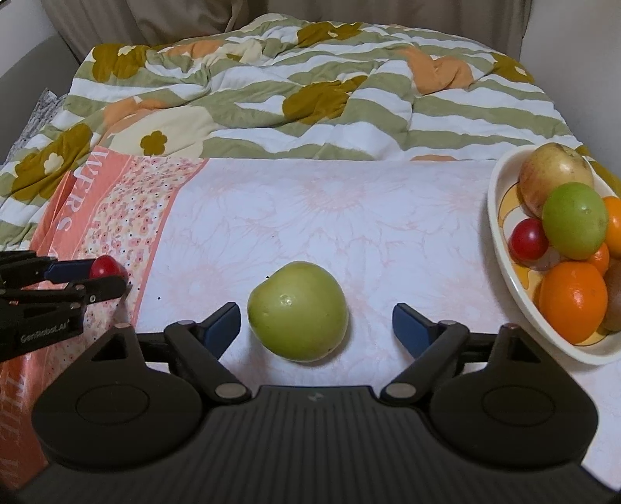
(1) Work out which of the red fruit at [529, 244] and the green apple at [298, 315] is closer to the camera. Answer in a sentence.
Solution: The green apple is nearer the lens.
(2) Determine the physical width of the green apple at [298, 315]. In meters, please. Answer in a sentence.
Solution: I'd estimate 0.052 m.
